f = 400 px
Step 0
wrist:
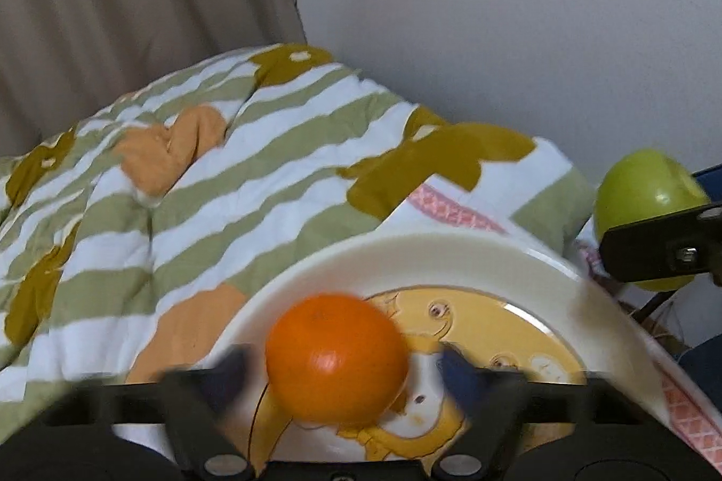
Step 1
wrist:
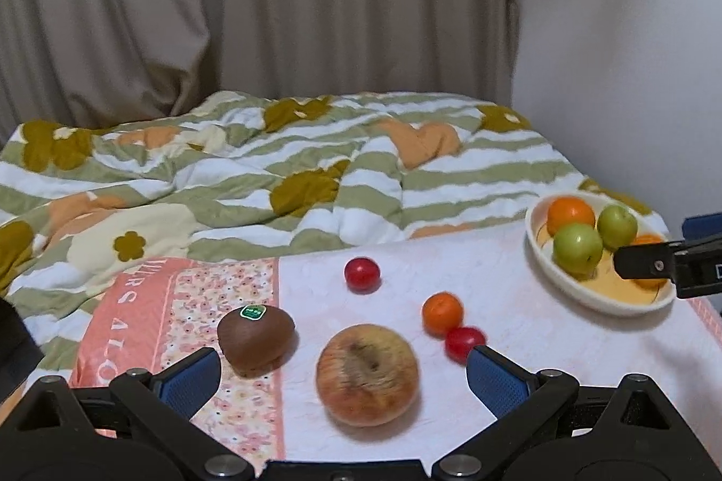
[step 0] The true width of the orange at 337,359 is 2.2 inches.
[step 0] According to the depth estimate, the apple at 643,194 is 4.0 inches from the camera.
